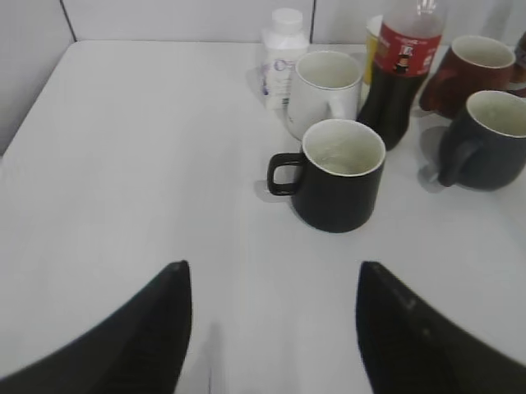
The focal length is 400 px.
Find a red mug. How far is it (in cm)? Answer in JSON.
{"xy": [485, 73], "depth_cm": 49.6}
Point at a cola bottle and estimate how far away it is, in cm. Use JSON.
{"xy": [412, 30], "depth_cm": 39.4}
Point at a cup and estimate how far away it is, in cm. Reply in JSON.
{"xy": [340, 159], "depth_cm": 44.2}
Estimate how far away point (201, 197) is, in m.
0.447
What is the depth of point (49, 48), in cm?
61.0
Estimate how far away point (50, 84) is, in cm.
58.2
